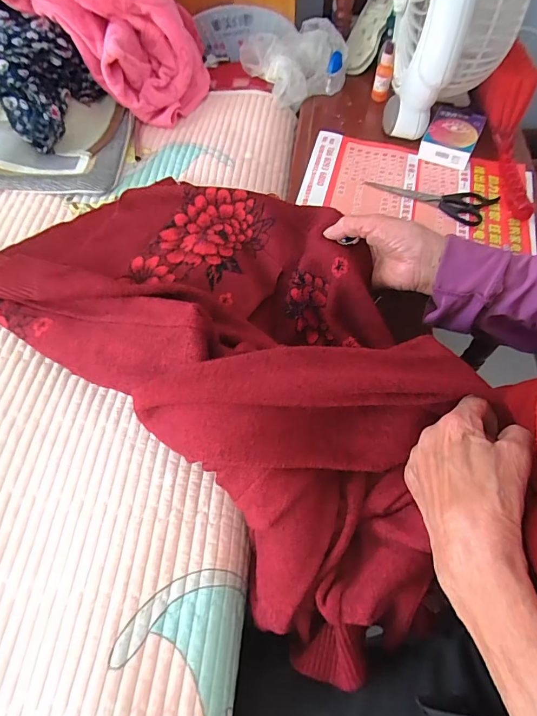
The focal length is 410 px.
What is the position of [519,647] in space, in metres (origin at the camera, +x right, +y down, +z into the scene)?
(0.124, 0.142, 0.192)

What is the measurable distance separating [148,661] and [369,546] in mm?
178

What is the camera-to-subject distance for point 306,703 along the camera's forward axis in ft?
1.007

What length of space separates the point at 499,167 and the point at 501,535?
50.8cm

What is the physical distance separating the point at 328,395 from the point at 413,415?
3.02 inches

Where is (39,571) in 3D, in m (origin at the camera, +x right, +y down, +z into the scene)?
(-0.175, 0.166, 0.338)

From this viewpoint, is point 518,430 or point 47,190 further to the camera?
point 47,190

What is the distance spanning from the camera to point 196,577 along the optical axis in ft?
1.081

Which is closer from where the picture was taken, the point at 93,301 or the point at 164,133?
the point at 93,301

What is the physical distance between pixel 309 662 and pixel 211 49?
2.796 ft

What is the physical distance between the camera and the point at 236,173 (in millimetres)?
537

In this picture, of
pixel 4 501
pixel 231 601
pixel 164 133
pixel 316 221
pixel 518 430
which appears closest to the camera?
pixel 518 430

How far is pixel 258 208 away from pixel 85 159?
0.847ft

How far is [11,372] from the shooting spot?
42.3cm

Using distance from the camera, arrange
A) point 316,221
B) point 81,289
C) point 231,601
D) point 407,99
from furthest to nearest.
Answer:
point 407,99 > point 316,221 > point 81,289 > point 231,601

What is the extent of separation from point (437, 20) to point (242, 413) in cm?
48.9

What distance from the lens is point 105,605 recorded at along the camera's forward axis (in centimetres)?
32.0

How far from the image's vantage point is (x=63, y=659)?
30.8 centimetres

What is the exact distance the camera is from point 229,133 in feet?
1.894

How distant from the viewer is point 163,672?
0.987 ft

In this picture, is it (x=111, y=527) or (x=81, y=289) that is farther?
(x=81, y=289)

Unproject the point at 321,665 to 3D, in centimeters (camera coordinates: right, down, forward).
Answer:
(4.3, 23.8, 31.8)

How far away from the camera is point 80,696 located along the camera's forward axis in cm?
29.3
